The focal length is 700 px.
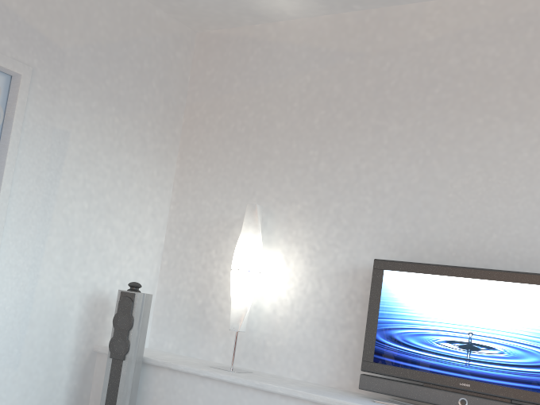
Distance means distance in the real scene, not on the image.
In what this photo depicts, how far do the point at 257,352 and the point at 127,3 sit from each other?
2.96 meters

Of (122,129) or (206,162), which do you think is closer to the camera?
(122,129)

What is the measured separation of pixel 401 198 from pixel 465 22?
4.30 ft

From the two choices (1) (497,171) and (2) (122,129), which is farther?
(2) (122,129)

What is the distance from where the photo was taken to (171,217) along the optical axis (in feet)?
20.1

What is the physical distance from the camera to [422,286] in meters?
4.61

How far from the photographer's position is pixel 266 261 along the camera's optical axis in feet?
18.2

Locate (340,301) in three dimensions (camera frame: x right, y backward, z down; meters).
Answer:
(0.51, -5.14, 0.72)

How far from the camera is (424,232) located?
4927mm

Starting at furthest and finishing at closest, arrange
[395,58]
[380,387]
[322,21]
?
[322,21] → [395,58] → [380,387]

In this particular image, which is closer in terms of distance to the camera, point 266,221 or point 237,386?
point 237,386

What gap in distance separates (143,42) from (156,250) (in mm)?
1757

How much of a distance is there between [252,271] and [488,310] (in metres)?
1.67

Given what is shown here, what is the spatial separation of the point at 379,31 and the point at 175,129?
6.35 ft

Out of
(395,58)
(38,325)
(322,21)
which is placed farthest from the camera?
(322,21)

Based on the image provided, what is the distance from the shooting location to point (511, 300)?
4317mm

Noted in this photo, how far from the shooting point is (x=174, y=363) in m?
5.01

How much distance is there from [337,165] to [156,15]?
204 centimetres

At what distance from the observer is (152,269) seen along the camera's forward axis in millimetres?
5997

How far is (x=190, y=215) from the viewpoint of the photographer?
19.8ft

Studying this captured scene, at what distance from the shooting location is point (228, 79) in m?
6.10

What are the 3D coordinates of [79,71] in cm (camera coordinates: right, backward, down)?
(-143, -521, -99)

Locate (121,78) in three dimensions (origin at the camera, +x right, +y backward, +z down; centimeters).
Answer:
(-119, -560, -100)
